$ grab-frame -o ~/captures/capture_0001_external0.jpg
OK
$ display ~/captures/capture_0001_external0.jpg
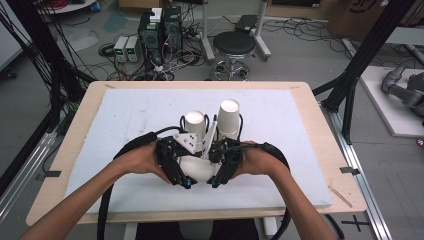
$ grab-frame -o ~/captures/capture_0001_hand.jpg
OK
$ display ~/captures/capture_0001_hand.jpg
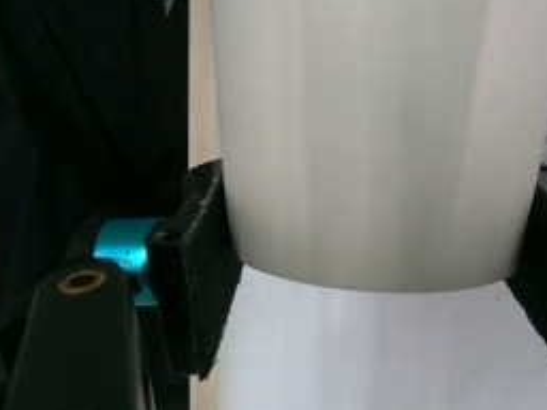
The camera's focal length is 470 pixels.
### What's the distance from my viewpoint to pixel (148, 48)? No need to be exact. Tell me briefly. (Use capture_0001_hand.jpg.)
I'd estimate 14 in.

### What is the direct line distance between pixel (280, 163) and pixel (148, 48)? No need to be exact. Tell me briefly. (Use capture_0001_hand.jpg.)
It's about 12 in.

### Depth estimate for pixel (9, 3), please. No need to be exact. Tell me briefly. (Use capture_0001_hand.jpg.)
Somewhere near 14 in.

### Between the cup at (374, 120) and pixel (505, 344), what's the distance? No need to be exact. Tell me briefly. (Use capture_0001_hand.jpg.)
The distance is about 7 in.

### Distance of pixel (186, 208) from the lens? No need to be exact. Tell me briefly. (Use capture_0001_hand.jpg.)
About 3 in.

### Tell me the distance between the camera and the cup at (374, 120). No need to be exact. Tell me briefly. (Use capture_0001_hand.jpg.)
2 in from the camera.

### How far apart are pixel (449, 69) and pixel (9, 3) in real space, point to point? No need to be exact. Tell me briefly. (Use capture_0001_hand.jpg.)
Estimated: 15 in.

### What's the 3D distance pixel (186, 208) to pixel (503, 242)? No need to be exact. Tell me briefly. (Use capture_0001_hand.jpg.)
Roughly 2 in.

